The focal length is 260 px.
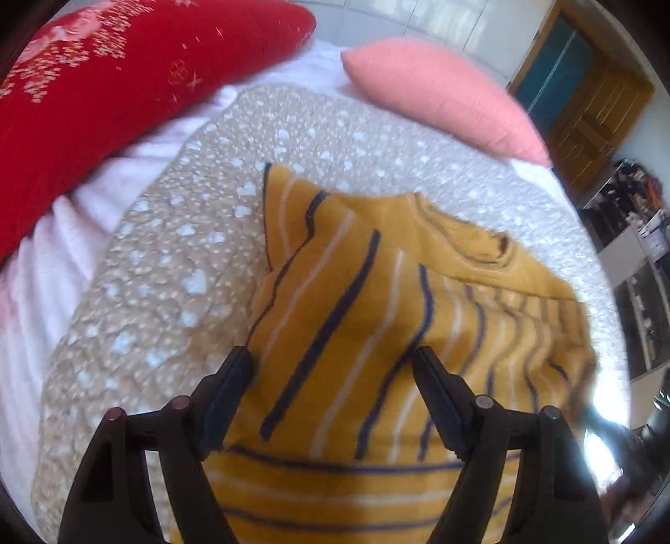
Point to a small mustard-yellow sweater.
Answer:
[360,301]

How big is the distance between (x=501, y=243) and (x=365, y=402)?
23.5cm

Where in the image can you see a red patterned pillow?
[105, 84]

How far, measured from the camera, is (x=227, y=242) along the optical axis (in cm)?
18.1

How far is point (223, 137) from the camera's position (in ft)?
0.780

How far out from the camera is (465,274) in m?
0.200

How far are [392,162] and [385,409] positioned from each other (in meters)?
0.268

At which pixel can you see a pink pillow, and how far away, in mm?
[440,96], 309 mm

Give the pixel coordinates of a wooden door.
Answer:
(586,105)

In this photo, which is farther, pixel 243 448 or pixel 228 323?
pixel 228 323

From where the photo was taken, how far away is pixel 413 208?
0.739 ft

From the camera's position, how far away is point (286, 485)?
106 millimetres

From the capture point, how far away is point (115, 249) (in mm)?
148

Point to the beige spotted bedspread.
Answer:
(168, 268)

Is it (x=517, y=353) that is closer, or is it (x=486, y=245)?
(x=517, y=353)

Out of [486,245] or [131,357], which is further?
[486,245]

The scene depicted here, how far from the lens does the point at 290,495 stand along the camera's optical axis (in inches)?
4.05

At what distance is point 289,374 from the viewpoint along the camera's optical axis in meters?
0.117

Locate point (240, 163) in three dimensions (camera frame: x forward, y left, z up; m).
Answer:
(0.225, 0.091, 0.116)

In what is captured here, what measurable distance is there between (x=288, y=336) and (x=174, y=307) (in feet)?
0.283

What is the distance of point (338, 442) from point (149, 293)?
15.2 centimetres

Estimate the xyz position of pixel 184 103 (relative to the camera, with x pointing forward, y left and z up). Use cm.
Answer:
(23.2, 19.1, 22.9)
